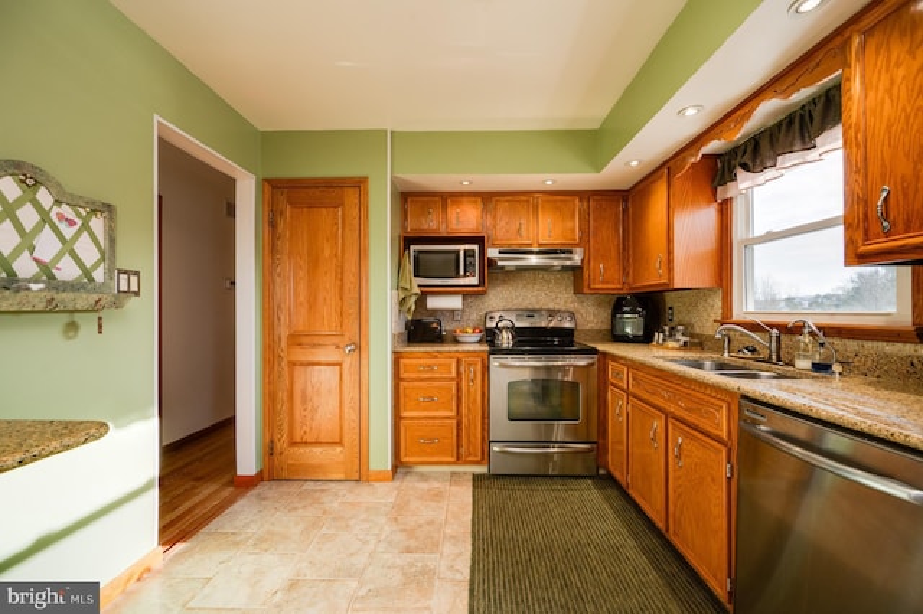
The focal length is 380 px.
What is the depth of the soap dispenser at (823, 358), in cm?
172.1
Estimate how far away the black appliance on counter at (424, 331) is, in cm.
324.2
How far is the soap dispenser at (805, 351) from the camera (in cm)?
178.8
